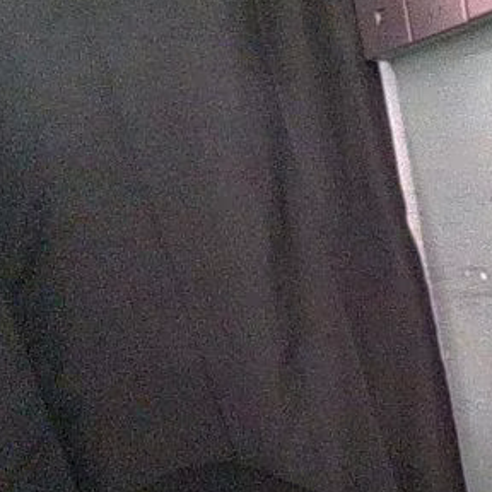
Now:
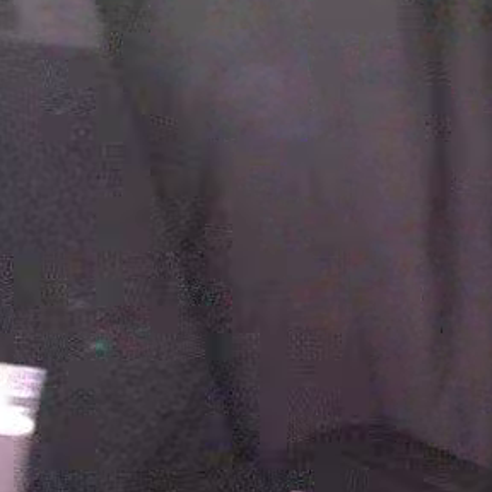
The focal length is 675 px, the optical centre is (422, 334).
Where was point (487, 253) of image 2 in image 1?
[331, 290]
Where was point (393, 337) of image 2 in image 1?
[241, 374]
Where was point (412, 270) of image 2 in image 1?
[257, 308]
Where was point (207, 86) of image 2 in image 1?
[35, 130]
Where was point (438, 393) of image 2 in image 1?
[288, 427]
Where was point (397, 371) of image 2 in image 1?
[246, 407]
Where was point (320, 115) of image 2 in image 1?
[157, 159]
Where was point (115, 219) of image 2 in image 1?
out of view
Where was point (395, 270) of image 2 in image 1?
[240, 309]
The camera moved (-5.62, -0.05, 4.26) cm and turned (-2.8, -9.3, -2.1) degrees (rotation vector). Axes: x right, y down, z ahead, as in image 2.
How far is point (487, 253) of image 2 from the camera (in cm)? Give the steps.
Match in image 1: (331, 290)
Lens distortion: small
With the camera's turn undone = (331, 290) rotated by (2.8, 9.3, 2.1) degrees = (443, 256)
Disparity in x = 443 - 487 = -44 px
Pixels from centre = 443 - 422 = 21 px
Depth = (focal length × move right - pixels from centre × move ahead) / disparity = (675 × (-5.62) - 21 × 4.26) / (-44) = (-3793.5 - 89.46) / (-44) = -3882.96 / (-44) = 88.2 cm
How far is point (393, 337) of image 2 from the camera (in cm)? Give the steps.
Match in image 1: (241, 374)
Lens distortion: small
With the camera's turn undone = (241, 374) rotated by (2.8, 9.3, 2.1) degrees = (354, 336)
Disparity in x = 354 - 393 = -39 px
Pixels from centre = 354 - 422 = -68 px
Depth = (focal length × move right - pixels from centre × move ahead) / disparity = (675 × (-5.62) - (-68) × 4.26) / (-39) = (-3793.5 - (-289.68)) / (-39) = -3503.82 / (-39) = 89.8 cm
